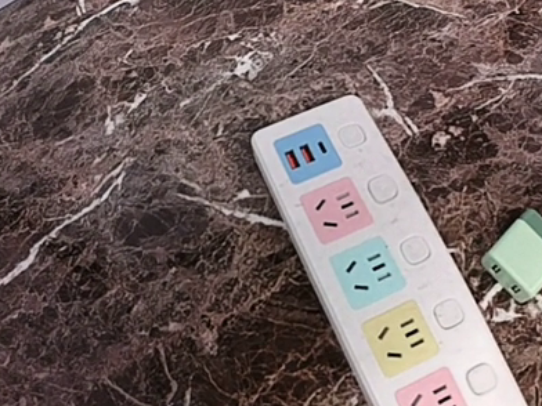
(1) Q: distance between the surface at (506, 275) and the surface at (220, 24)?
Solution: 301 millimeters
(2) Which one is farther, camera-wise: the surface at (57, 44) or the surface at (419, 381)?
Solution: The surface at (57, 44)
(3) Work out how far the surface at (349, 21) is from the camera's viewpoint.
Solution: 375 millimeters
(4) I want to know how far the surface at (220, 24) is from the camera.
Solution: 389 millimeters
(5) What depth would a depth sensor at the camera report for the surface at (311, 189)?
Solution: 285 millimeters
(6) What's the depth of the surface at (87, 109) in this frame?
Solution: 370 millimeters
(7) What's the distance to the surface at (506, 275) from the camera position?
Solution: 260 millimeters
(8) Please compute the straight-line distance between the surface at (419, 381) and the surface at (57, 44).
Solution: 416 millimeters
